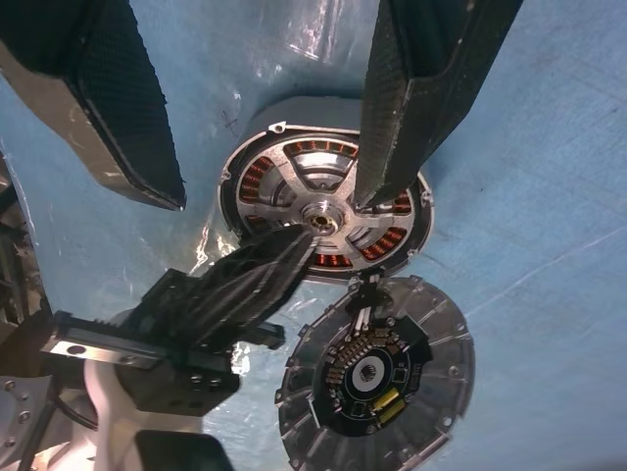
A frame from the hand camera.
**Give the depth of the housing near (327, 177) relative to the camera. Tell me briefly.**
Approximately 15cm.

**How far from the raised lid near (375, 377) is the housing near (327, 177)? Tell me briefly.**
Best guess: 8cm.

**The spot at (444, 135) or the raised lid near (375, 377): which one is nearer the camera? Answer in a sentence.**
Pretty sure it's the spot at (444, 135).

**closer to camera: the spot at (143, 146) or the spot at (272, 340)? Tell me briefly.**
Should be the spot at (143, 146).

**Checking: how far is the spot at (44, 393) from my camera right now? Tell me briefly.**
Looks like 21cm.

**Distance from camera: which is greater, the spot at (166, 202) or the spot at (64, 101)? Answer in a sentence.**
My answer is the spot at (166, 202).

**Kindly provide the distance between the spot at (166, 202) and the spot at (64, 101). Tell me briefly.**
Looks like 4cm.

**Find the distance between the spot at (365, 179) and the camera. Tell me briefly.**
Somewhere near 9cm.

